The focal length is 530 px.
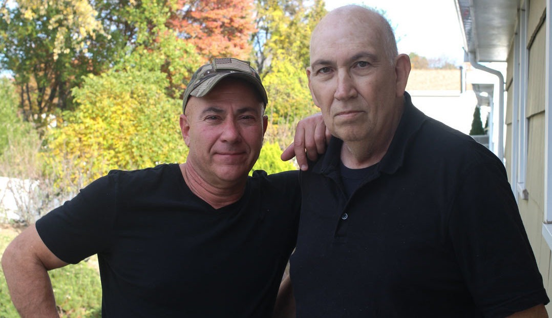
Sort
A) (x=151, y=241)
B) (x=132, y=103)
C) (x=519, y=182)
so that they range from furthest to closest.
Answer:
(x=132, y=103), (x=519, y=182), (x=151, y=241)

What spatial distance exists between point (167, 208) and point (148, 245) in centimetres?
18

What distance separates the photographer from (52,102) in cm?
1816

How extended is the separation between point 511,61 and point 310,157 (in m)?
6.14

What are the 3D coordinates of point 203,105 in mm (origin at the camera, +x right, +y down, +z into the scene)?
(-322, -235, 2340)

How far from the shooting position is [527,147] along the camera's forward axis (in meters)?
4.39

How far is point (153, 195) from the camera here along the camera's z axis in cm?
234

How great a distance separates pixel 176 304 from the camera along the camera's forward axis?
7.29ft

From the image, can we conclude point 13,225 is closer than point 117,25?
Yes

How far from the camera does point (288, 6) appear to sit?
24.6 metres

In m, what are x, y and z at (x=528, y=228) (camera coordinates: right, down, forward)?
(2.18, 0.60, 4.54)

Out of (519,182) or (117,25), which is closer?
(519,182)

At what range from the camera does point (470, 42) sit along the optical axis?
7.43 metres

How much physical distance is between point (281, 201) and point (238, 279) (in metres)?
0.44

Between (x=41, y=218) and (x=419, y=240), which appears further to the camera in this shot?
(x=41, y=218)

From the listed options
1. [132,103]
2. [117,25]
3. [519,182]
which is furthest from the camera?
[117,25]

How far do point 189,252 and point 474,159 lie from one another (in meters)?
1.24

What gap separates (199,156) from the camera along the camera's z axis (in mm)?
2367

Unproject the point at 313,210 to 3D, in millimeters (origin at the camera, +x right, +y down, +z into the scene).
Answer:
(143, 196, 2008)

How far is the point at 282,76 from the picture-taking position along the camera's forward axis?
18.3 m

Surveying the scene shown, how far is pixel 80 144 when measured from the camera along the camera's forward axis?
10.2 meters

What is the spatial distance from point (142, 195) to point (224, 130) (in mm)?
462

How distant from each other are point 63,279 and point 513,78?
5.54 m
